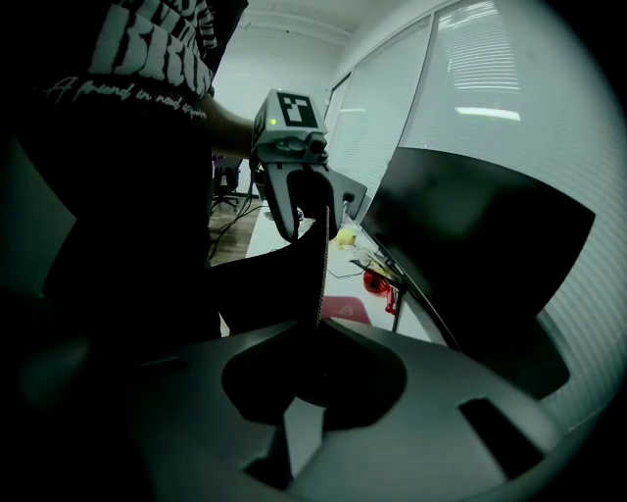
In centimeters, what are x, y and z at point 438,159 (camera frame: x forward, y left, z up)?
(30.6, -34.5, 24.6)

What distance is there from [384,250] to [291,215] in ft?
1.40

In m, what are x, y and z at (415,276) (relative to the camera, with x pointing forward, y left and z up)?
(0.349, -0.271, -0.080)

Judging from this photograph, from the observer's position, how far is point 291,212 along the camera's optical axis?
6.07 inches

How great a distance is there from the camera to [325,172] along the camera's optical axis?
0.20 metres

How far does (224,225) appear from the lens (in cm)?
215.8

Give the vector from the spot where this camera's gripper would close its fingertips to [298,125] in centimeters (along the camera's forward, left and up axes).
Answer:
(4.2, 1.4, 19.9)

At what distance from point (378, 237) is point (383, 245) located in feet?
0.14

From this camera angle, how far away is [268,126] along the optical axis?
0.13 metres

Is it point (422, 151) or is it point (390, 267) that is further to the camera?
point (390, 267)

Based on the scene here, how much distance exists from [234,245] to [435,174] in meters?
2.00

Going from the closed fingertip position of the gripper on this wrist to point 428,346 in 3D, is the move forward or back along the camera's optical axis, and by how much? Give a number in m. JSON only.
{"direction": "back", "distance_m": 0.059}

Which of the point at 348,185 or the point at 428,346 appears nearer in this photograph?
the point at 428,346

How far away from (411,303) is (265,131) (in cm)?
61.1

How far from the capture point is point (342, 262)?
0.56m

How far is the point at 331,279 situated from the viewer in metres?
0.46

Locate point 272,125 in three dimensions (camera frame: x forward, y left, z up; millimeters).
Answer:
(133, 47, 135)

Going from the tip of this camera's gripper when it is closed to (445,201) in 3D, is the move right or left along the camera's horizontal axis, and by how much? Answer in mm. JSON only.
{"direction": "right", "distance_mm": 332}

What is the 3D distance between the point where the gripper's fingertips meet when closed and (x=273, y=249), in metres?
0.44

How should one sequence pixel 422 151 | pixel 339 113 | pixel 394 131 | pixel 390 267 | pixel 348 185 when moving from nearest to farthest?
pixel 422 151
pixel 390 267
pixel 394 131
pixel 348 185
pixel 339 113

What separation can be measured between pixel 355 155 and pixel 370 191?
1.511 feet

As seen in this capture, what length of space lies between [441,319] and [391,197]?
0.41m

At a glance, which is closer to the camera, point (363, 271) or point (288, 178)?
point (288, 178)

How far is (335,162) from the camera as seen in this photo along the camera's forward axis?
1.45 m

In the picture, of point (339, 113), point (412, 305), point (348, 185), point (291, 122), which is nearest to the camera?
point (291, 122)

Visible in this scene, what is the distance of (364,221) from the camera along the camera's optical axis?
633 mm

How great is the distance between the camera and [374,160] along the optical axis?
32.83 inches
